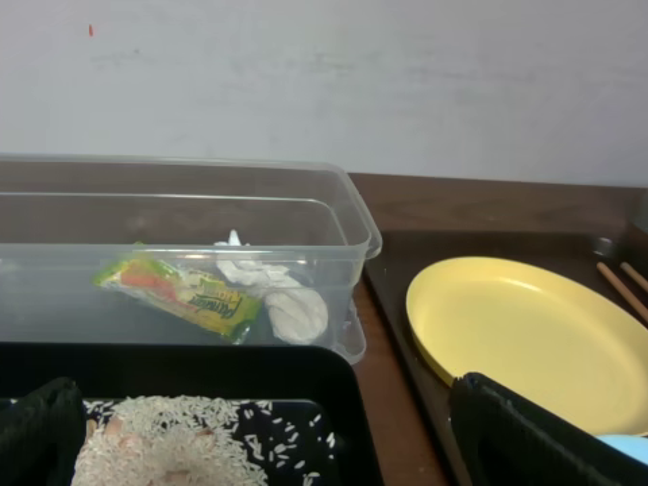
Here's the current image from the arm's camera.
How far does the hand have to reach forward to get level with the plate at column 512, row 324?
8.7 in.

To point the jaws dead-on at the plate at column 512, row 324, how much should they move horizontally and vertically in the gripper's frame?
Right 8.0 in and down 5.7 in.

